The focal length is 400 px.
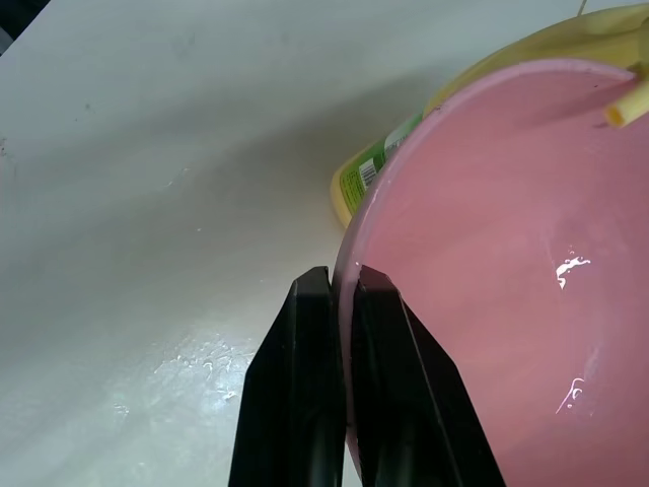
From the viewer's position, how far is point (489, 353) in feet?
0.46

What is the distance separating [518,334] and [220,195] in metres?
0.19

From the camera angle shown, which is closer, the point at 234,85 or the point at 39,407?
the point at 39,407

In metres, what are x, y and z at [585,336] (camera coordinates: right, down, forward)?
(0.101, 0.035, 0.149)

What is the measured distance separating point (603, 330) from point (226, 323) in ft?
0.66

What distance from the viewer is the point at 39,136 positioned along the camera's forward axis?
0.23 m

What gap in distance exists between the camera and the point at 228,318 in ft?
0.85

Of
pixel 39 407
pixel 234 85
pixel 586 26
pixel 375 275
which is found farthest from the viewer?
pixel 234 85

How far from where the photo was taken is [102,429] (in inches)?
9.06

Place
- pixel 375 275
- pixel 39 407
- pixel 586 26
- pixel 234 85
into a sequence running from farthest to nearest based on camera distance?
pixel 234 85, pixel 39 407, pixel 586 26, pixel 375 275

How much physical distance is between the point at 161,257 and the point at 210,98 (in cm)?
11.0

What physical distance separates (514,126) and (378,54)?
0.769 feet

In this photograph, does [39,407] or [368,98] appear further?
[368,98]

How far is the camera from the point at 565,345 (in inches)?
5.83

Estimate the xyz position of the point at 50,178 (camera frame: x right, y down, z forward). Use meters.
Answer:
(-0.158, -0.038, 0.233)

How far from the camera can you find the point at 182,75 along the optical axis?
262mm

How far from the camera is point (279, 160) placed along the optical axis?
27.8cm

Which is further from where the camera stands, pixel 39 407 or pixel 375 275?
pixel 39 407

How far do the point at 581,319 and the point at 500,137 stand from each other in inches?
3.33

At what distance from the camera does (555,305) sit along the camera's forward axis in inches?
5.78

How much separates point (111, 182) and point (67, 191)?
0.02 metres

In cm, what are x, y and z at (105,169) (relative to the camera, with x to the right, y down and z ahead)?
(-13.0, -4.5, 24.3)

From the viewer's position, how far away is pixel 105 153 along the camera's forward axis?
24.4 centimetres
